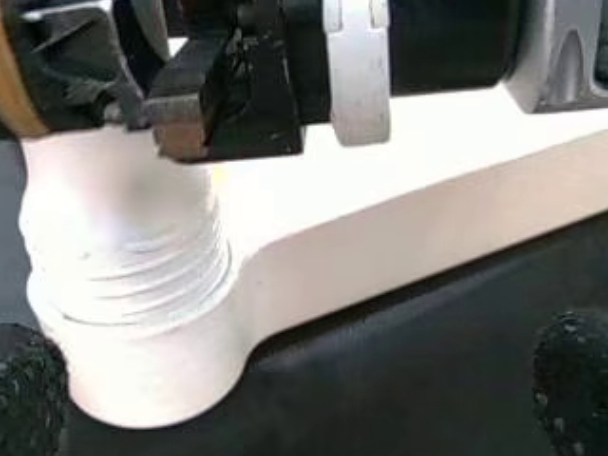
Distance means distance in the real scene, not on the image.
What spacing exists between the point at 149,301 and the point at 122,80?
6.6 cm

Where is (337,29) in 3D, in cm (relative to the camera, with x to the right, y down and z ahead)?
(0.5, -2.9, 11.7)

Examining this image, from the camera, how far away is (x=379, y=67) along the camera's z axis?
120 millimetres

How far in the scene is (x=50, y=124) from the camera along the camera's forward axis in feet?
0.409

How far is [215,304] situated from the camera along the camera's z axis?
0.179 m

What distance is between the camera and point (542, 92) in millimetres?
123

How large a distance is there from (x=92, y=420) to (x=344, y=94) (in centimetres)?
10.9

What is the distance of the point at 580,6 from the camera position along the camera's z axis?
4.59 inches

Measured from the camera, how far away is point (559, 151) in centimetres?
21.4

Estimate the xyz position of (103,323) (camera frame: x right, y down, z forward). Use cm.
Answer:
(-4.6, 2.2, 17.3)

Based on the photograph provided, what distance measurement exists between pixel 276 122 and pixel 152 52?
2.2cm

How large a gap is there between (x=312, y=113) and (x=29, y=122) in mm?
46

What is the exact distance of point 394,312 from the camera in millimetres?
206

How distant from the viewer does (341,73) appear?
0.119m

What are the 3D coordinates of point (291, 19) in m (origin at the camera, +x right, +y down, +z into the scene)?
(-0.002, -0.031, 0.116)

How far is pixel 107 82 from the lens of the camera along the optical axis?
0.119 meters
